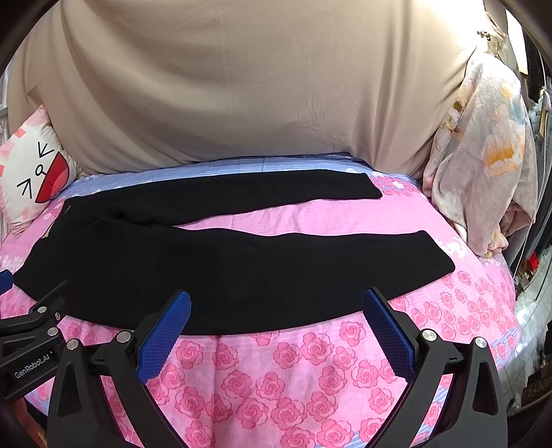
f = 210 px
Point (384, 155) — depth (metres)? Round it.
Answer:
0.57 m.
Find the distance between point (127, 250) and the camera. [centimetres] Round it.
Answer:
29 cm.
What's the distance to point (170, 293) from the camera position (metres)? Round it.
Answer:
0.25 m.
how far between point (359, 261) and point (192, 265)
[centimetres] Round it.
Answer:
26 cm.
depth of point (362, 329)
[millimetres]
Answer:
235 mm.
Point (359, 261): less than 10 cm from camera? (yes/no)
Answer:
No.
